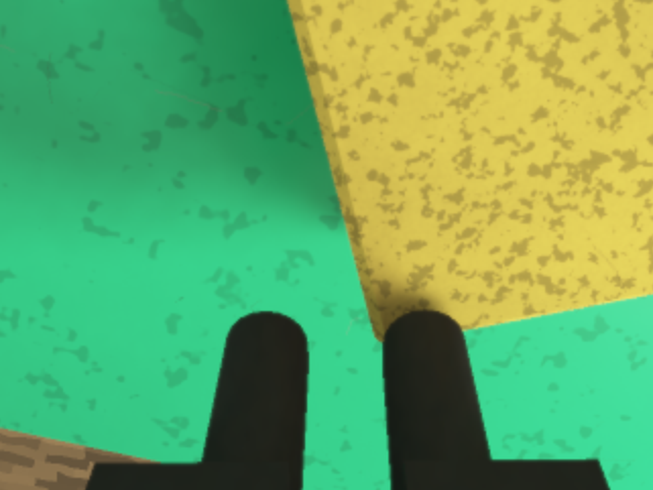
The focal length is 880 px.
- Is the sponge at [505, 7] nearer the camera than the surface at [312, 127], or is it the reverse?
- the sponge at [505, 7]
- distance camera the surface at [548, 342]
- 0.19m
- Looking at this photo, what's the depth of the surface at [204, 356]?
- 0.19m
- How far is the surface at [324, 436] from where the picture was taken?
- 0.20m
